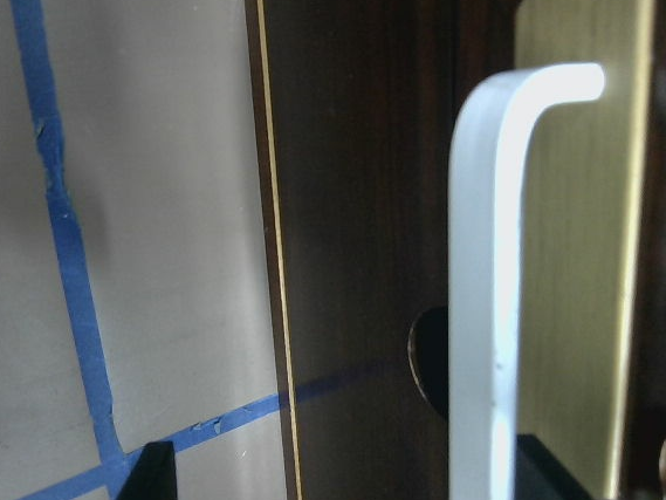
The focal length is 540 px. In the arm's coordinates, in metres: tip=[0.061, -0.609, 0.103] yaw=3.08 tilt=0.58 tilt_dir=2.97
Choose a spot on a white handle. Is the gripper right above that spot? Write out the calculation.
White handle: at (500, 112)
Where the gripper would land: (195, 349)
Error right in the picture ≈ 0.000 m
Error up in the picture ≈ 0.092 m
Picture right, in the arm's axes = (cos(yaw), sin(yaw)) = (cos(3.08), sin(3.08)) = (-0.998, 0.062)
Picture up, in the arm's axes = (-sin(yaw), cos(yaw)) = (-0.062, -0.998)
Move = error right × picture right + error up × picture up = 0.000 × (-0.998, 0.062) + 0.092 × (-0.062, -0.998) = (-0.006, -0.092) m
Target = tip + move = (0.061, -0.609) + (-0.006, -0.092) = (0.055, -0.701) m
Distance to move = √((-0.006)² + (-0.092)²) = 0.092 m
Lined up (within 0.02 m)? 0.092 ≥ 0.02, so no
